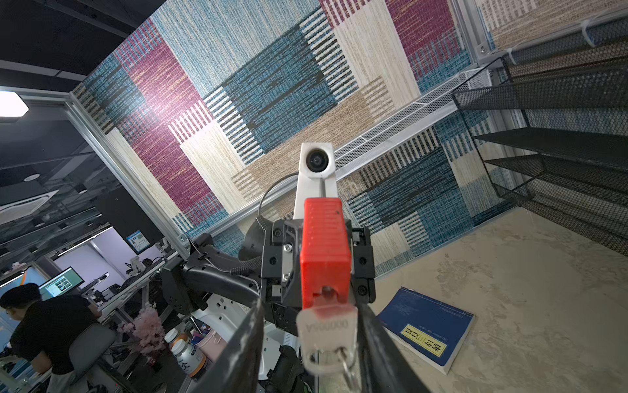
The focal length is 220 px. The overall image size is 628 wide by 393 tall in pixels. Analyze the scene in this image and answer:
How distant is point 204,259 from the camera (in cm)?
37.8

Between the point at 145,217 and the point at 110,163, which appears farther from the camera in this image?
the point at 145,217

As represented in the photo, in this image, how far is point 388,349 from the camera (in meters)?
0.068

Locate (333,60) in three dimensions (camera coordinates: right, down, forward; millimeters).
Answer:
(61, -337, 595)

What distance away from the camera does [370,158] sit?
571 mm

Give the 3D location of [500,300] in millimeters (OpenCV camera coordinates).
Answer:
(399, 210, 462)

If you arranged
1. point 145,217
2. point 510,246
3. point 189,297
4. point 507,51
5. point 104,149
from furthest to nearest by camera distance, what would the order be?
point 145,217, point 104,149, point 510,246, point 507,51, point 189,297

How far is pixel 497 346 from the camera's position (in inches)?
15.97

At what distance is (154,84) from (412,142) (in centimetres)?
75.8

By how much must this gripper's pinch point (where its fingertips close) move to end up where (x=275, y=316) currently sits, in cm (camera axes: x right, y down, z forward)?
(-4.8, 10.9, 21.4)

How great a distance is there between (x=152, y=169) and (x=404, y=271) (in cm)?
83.5

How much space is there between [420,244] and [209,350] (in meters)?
0.801

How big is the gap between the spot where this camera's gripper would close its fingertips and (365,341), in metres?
0.026

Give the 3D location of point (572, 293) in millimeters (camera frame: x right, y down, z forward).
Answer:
(483, 172, 406)

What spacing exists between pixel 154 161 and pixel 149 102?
16.1cm

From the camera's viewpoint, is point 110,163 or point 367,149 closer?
point 367,149

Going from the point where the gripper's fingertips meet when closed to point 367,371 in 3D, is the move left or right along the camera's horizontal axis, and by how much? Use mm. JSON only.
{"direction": "right", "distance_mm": 21}

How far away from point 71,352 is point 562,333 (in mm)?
3045

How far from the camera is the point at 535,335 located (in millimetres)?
388

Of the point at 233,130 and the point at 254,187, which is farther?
the point at 254,187

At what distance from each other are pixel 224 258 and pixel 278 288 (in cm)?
21.0

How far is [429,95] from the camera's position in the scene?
589 mm

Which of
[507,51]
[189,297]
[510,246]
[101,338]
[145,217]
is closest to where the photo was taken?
[189,297]

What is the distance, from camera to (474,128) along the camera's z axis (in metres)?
0.631

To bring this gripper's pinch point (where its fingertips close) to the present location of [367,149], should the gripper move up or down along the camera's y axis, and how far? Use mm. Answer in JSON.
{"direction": "up", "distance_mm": 158}

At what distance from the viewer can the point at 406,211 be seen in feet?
2.345

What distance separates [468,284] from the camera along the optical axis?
0.528m
